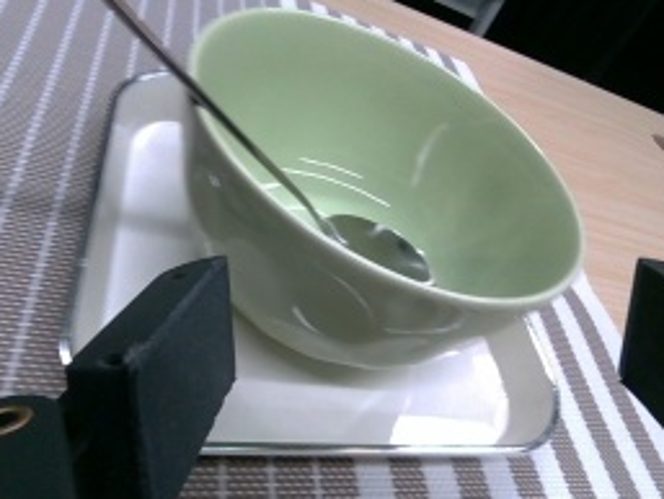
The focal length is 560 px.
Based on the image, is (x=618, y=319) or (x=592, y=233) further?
(x=592, y=233)

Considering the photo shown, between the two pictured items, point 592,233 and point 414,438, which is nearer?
point 414,438

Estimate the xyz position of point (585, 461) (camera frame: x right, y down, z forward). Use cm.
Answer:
(9.1, 7.6, 19.2)

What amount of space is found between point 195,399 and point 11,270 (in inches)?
4.06

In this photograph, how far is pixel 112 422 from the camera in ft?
0.21

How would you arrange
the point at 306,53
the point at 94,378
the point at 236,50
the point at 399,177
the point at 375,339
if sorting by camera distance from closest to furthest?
the point at 94,378 → the point at 375,339 → the point at 236,50 → the point at 306,53 → the point at 399,177

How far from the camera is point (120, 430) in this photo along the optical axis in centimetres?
6.5

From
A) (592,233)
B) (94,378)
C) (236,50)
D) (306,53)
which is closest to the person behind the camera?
(94,378)

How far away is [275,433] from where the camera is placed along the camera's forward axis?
15.3 cm

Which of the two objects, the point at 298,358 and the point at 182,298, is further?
the point at 298,358

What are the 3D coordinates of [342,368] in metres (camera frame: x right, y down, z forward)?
(0.004, 0.037, 0.176)

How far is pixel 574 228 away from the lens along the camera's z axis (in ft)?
0.54

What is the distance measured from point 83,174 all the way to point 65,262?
0.127ft

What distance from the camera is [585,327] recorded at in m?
0.25

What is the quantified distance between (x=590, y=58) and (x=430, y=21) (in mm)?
2355

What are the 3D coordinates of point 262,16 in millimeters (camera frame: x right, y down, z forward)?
(-20, -69, 168)

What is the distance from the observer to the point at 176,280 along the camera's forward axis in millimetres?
85

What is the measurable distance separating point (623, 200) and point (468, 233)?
22.9 cm

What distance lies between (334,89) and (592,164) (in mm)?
272

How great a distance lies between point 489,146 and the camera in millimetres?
198

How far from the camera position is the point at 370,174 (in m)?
0.21

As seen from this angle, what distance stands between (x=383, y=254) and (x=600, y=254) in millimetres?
170

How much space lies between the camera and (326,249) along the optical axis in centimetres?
11.1
